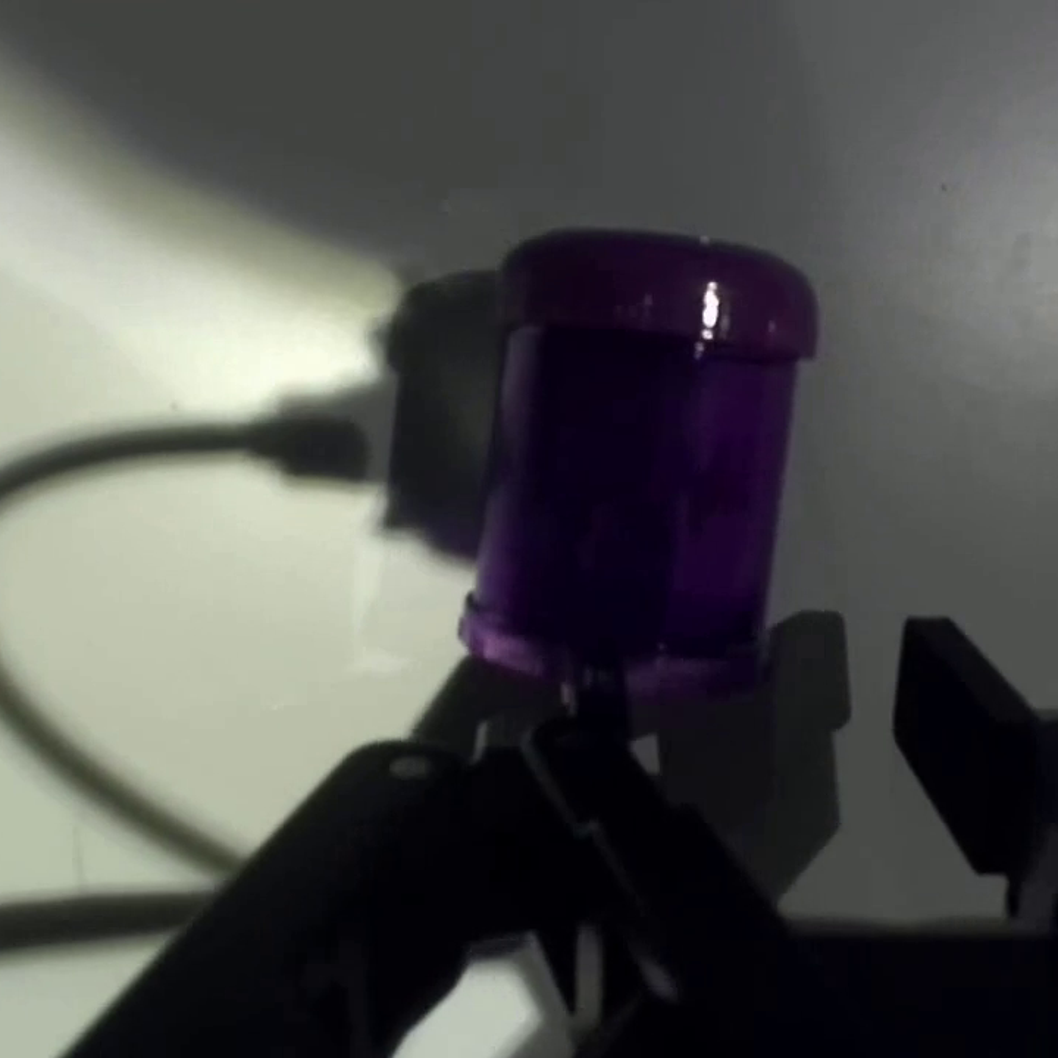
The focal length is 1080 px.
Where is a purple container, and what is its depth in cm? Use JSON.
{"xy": [660, 321], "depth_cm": 13.3}
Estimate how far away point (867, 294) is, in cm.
18.0
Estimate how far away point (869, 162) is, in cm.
17.6
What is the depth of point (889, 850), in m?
0.20
